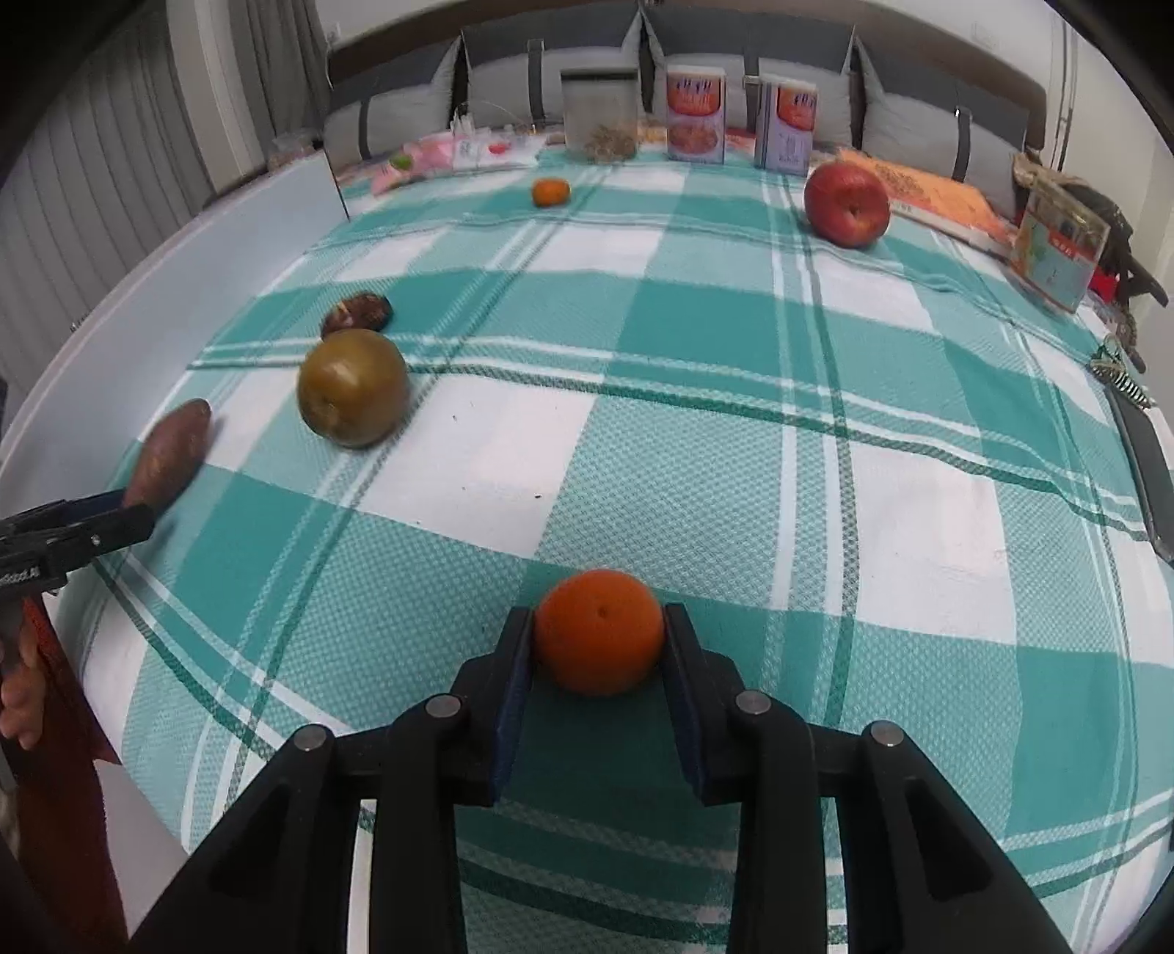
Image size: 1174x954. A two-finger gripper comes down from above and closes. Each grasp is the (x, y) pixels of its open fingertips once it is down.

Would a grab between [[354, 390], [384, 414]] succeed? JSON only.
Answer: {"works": false, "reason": "too_narrow"}

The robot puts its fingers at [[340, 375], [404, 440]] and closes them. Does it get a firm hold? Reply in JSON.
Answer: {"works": true}

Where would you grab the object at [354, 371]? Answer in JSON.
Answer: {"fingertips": [[299, 429], [424, 368]]}

